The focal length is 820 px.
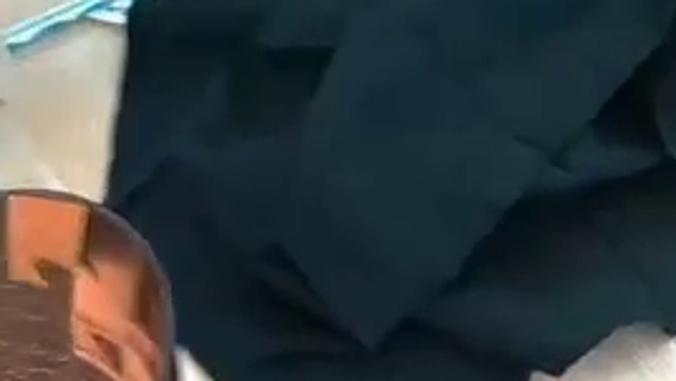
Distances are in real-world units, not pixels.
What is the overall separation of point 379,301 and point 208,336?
78mm

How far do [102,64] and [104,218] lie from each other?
276mm

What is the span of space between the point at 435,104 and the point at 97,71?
204mm

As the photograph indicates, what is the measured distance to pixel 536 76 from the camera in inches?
14.82

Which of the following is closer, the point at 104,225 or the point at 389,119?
the point at 104,225

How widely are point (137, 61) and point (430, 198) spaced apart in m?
0.204

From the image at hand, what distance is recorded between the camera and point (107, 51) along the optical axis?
0.470 meters

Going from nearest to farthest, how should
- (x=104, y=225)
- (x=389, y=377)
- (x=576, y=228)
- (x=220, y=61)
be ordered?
(x=104, y=225)
(x=389, y=377)
(x=576, y=228)
(x=220, y=61)

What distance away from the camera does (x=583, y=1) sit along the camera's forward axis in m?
0.394

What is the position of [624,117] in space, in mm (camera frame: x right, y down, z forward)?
(123, -30, 393)

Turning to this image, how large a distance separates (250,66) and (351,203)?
14.4 centimetres

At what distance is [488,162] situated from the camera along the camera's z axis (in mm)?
357

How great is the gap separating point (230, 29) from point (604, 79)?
19.9 cm

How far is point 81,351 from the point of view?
245 millimetres

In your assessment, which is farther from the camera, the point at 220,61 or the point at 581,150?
the point at 220,61

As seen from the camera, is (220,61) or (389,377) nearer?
(389,377)

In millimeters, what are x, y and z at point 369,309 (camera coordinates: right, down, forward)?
(12, 49, 342)

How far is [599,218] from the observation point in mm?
394

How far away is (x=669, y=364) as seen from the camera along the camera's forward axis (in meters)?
0.364

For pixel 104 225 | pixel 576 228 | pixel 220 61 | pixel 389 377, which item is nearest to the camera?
pixel 104 225

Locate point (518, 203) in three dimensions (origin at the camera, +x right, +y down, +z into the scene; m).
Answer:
(0.072, 0.006, 0.356)

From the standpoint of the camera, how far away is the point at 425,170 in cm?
35.2

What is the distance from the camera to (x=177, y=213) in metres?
0.394
